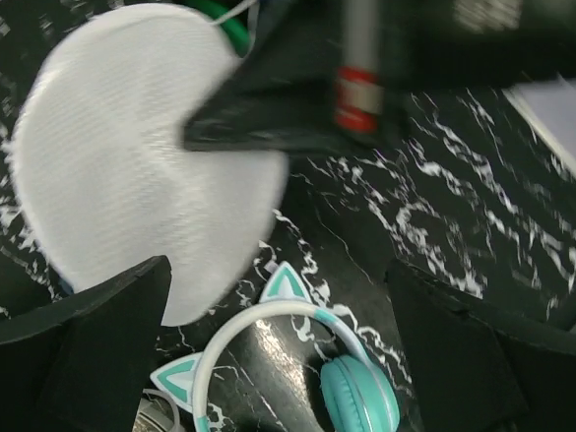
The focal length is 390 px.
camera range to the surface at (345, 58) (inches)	5
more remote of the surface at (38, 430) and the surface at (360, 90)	surface at (360, 90)
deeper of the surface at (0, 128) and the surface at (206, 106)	surface at (0, 128)
